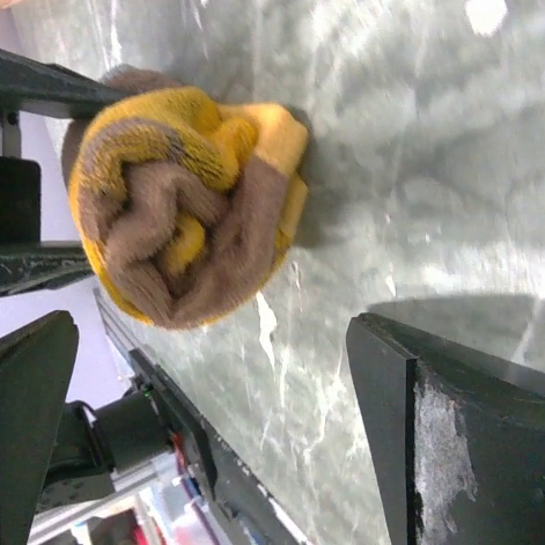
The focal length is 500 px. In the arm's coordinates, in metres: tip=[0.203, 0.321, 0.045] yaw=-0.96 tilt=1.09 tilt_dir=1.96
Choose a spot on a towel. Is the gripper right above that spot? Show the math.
Towel: pixel (179, 163)
Spot straight below the gripper: (218, 325)
Offset right in the image ≈ -0.020 m
Offset up in the image ≈ 0.045 m
Image right, in the arm's axes = (cos(yaw), sin(yaw)) = (cos(-0.96), sin(-0.96)) = (0.574, -0.819)
Image up, in the arm's axes = (-sin(yaw), cos(yaw)) = (0.819, 0.574)
Move = offset right × image right + offset up × image up = -0.020 × (0.574, -0.819) + 0.045 × (0.819, 0.574) = (0.025, 0.042) m
Target = tip + move = (0.203, 0.321) + (0.025, 0.042) = (0.228, 0.363) m
Length of the move = √(0.025² + 0.042²) = 0.049 m
Lined up (within 0.02 m)? 0.049 ≥ 0.02, so no
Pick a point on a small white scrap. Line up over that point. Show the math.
Small white scrap: pixel (483, 21)
Spot straight below the gripper: (218, 325)
Offset right in the image ≈ 0.031 m
Offset up in the image ≈ 0.087 m
Image right, in the arm's axes = (cos(yaw), sin(yaw)) = (cos(-0.96), sin(-0.96)) = (0.574, -0.819)
Image up, in the arm's axes = (-sin(yaw), cos(yaw)) = (0.819, 0.574)
Move = offset right × image right + offset up × image up = 0.031 × (0.574, -0.819) + 0.087 × (0.819, 0.574) = (0.089, 0.025) m
Target = tip + move = (0.203, 0.321) + (0.089, 0.025) = (0.292, 0.346) m
Length of the move = √(0.089² + 0.025²) = 0.092 m
Lined up to begin with (within 0.02 m)? 0.092 ≥ 0.02, so no
